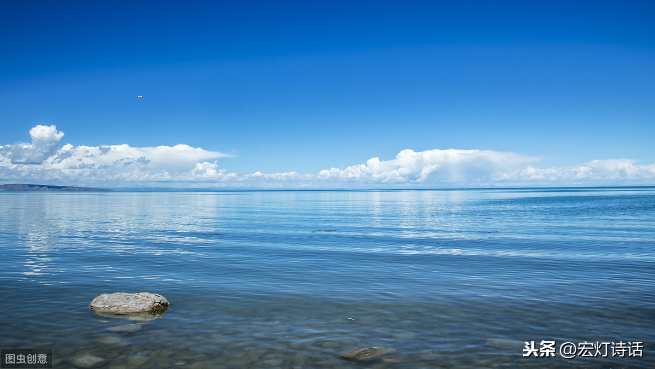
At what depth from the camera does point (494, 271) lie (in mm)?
17984

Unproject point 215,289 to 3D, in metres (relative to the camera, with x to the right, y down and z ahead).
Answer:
(-4.41, 4.14, 15.08)

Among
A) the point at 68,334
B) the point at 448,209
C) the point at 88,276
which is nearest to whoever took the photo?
the point at 68,334

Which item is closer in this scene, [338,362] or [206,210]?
[338,362]

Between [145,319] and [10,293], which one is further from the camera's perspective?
[10,293]

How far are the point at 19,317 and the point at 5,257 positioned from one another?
45.5ft

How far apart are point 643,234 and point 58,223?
57.2 metres

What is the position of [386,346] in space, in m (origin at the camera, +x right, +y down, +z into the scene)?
(1.48, 4.04, 9.51)

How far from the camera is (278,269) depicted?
1878 cm

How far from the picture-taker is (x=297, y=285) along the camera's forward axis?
51.8 ft

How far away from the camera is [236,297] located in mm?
13969

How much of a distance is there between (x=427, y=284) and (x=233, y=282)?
319 inches

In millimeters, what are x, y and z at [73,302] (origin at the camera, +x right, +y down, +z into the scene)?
(-8806, 4076, 13258)

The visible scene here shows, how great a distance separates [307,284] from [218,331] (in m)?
5.68

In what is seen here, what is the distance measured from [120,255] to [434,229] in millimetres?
26815

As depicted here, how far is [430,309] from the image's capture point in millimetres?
12438

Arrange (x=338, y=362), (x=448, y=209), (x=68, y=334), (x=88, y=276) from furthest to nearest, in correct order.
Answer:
(x=448, y=209), (x=88, y=276), (x=68, y=334), (x=338, y=362)

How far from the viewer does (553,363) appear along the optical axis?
342 inches

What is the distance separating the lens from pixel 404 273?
17.8 m

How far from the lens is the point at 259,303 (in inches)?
524

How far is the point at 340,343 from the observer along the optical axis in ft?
32.0

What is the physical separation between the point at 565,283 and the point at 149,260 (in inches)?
807

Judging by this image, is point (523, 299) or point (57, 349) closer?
point (57, 349)
